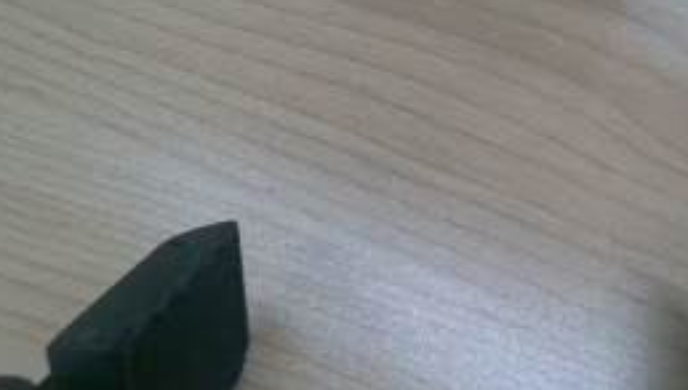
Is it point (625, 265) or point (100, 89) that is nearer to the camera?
point (625, 265)

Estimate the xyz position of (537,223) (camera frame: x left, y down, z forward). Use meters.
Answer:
(-0.038, 0.005, 0.110)

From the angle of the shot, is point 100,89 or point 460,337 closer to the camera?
point 460,337

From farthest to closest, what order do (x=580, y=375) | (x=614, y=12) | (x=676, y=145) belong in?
(x=614, y=12)
(x=676, y=145)
(x=580, y=375)

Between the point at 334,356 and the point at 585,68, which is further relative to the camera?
the point at 585,68

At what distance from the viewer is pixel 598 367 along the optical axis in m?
0.09

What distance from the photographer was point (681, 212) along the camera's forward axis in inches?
4.21

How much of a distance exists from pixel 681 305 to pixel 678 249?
0.01 m

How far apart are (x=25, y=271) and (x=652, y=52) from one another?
0.14 meters

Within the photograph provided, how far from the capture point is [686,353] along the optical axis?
93 millimetres

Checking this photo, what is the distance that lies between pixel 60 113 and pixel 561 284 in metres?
0.11

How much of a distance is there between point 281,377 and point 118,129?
6.8cm

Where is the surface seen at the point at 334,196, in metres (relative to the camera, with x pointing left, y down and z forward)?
(0.001, 0.000, 0.119)

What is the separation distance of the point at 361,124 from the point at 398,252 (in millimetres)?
32

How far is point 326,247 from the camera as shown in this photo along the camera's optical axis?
113mm

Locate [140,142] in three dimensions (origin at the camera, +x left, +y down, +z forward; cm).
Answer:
(4.3, -1.1, 13.1)

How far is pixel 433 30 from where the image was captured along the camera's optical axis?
139mm

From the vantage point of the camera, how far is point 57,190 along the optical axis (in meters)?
0.13

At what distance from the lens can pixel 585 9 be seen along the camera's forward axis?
0.14m

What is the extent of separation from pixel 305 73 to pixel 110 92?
0.04 metres

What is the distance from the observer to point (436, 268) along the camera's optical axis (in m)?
0.11

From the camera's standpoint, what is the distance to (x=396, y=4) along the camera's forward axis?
0.476 ft

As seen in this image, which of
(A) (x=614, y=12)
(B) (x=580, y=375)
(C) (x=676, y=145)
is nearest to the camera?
(B) (x=580, y=375)
